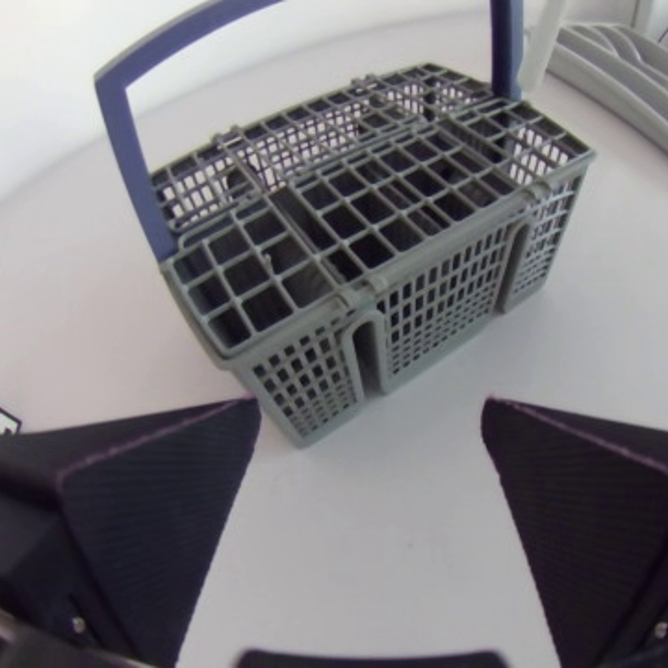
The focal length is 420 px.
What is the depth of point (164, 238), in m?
0.162
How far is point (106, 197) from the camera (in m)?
0.406
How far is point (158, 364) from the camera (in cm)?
27.7
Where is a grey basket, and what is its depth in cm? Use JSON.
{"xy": [364, 212], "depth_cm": 19.0}
